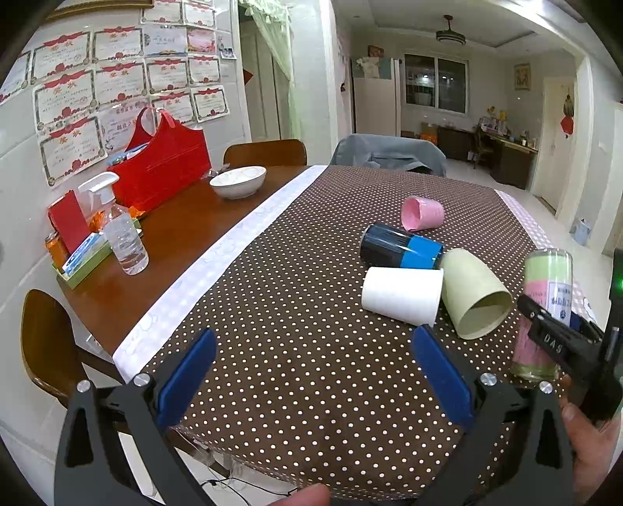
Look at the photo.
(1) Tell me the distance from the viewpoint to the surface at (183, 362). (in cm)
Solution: approx. 7.7 centimetres
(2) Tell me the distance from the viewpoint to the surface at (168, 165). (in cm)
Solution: approx. 69.8 centimetres
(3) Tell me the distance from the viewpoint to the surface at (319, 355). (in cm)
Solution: approx. 24.5 centimetres
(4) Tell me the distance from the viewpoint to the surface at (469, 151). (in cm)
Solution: approx. 352.4 centimetres
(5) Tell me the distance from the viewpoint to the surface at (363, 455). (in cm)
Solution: approx. 15.2 centimetres
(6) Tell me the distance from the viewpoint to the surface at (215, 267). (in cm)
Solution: approx. 38.3 centimetres
